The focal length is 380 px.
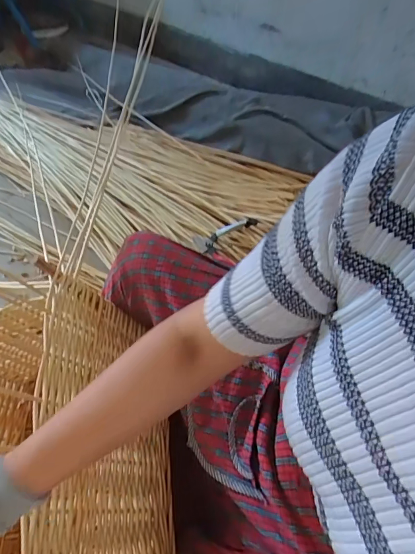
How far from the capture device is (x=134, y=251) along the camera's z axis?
0.606m

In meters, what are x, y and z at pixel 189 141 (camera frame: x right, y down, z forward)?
(-0.067, -0.498, 1.401)

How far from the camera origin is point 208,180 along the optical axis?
1184 millimetres

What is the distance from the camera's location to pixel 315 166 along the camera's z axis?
51.05 inches

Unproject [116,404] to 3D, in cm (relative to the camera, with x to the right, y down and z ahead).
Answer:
(-8.6, 12.0, 36.0)

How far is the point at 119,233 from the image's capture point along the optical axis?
108.0 centimetres

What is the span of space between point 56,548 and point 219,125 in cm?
131.7

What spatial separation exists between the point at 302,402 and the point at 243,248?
0.745m

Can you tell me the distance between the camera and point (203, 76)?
1.605 metres

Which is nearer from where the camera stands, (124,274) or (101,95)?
(124,274)

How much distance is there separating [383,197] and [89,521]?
0.506m

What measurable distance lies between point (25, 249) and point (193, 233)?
519mm

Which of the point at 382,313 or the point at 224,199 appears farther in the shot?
the point at 224,199

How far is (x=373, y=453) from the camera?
24.0cm

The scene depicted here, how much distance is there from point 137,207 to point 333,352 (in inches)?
37.24

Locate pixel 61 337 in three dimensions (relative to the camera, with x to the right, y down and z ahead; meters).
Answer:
(-0.212, 0.087, 0.552)

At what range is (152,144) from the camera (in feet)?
4.514

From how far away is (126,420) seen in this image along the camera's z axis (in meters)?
0.360

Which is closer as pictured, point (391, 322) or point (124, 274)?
point (391, 322)

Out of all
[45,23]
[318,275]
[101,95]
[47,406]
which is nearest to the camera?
[318,275]

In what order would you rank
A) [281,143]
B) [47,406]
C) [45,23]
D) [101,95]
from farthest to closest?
[45,23], [101,95], [281,143], [47,406]

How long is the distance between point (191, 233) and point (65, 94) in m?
0.910

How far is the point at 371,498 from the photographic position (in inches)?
9.63
